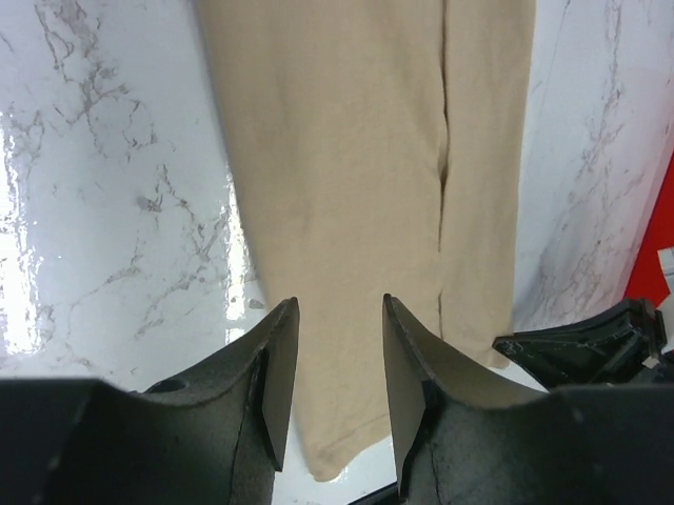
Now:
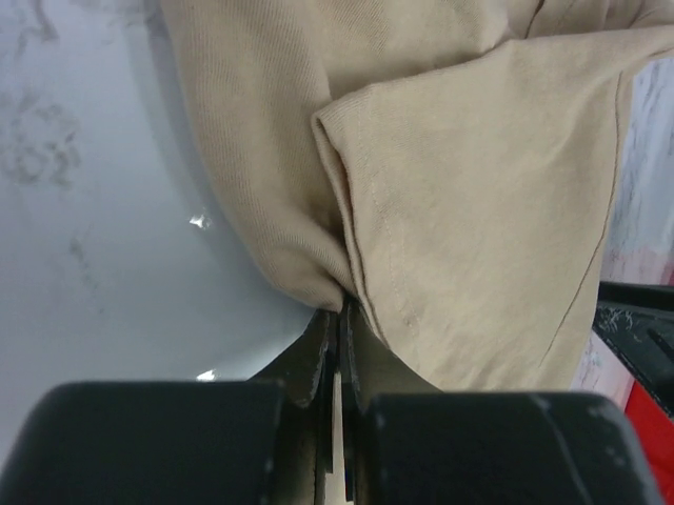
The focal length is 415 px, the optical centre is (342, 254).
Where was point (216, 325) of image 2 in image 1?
out of view
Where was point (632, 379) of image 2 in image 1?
[661, 179]
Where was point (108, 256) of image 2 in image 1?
out of view
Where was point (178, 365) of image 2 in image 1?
out of view
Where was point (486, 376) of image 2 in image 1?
out of view
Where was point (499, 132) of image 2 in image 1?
out of view
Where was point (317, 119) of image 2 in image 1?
out of view
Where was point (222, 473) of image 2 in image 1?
on the gripper
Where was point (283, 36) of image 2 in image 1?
out of view
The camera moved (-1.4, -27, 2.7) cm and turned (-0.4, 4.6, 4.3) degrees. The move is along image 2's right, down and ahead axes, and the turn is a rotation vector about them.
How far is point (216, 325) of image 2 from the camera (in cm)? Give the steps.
In image 1: out of view, so can't triangulate
Estimated depth ≈ 12.8 cm
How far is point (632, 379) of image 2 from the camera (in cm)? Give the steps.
In image 1: (661, 179)
Lens distortion: small
Corrected for the turn = (661, 179) rotated by (0.4, -4.6, -4.3) degrees = (605, 159)
Disparity in y = 159 - 379 = -220 px
Pixels from centre = 159 - 254 = -95 px
Depth = (focal length × move down - pixels from centre × move ahead) / disparity = (415 × (-27) - (-95) × 2.7) / (-220) = (-11205 - (-256.5)) / (-220) = -10948.5 / (-220) = 49.8 cm
